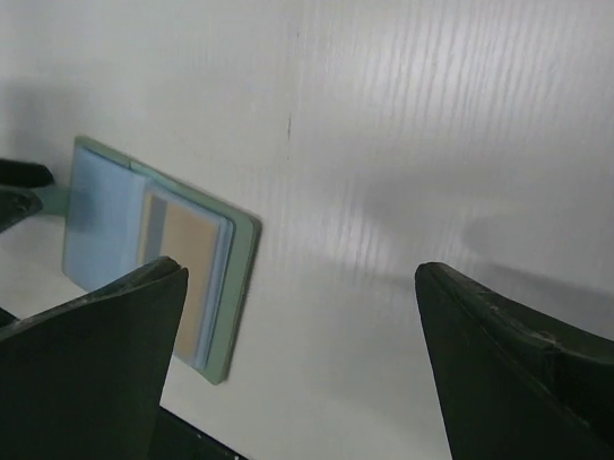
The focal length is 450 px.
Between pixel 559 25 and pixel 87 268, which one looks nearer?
pixel 559 25

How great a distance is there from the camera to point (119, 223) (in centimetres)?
27.8

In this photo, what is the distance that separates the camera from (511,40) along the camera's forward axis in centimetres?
15.9

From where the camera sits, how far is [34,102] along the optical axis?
315 mm

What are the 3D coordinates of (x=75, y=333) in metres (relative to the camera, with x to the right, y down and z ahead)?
(-0.043, 0.019, 0.085)

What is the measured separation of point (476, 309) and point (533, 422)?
2.9 cm

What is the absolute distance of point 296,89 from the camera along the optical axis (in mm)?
206

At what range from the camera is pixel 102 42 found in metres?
0.269

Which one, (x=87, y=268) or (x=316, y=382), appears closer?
(x=316, y=382)

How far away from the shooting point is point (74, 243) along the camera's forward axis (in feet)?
1.010

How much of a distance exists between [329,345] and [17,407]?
0.166 metres

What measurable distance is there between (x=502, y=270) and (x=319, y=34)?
126mm

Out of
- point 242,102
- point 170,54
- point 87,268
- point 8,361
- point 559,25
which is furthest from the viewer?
point 87,268

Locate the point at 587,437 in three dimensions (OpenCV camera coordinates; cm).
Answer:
(3.9, 2.9, 6.3)

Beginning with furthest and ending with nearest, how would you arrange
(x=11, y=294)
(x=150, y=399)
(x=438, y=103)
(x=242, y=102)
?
(x=11, y=294) → (x=242, y=102) → (x=438, y=103) → (x=150, y=399)

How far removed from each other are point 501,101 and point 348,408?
15.6 centimetres

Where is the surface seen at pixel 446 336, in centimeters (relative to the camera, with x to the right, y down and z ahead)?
(3.8, 2.9, 12.2)

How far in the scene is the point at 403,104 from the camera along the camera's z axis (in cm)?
18.2

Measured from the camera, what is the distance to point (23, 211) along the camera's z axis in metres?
0.254

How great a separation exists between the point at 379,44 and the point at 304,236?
9.2cm

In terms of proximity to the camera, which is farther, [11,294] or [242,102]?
[11,294]

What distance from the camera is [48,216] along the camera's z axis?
0.328 m

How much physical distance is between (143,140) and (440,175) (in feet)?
0.575
